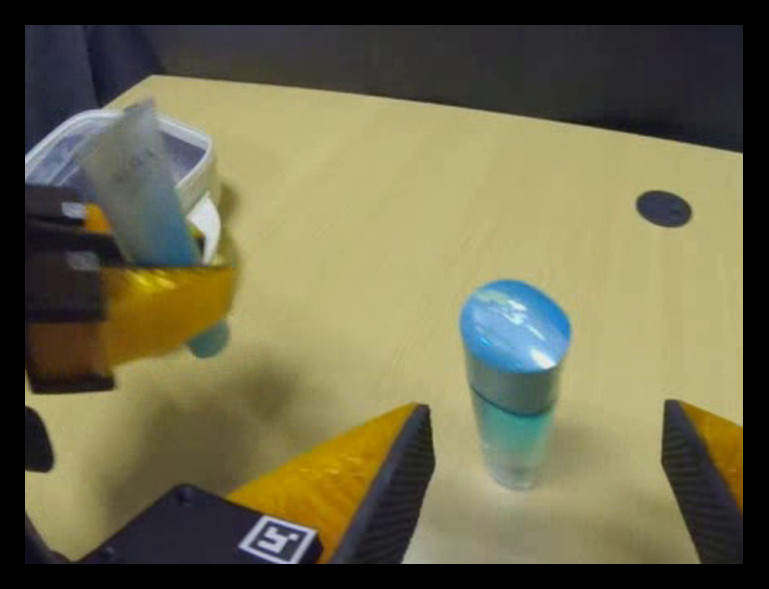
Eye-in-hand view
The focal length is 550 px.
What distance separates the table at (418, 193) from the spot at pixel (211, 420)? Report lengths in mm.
288
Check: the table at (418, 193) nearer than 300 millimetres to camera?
no
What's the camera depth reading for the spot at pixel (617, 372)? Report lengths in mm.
318
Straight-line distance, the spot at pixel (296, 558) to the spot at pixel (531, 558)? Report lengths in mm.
209
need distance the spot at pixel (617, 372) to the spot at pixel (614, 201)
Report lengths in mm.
200
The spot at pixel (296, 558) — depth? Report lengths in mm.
82
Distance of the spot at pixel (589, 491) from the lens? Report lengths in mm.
265
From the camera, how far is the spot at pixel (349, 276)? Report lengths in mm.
421
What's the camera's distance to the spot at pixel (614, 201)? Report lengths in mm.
437
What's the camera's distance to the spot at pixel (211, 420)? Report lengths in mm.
340
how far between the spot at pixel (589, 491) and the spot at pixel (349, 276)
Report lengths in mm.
248
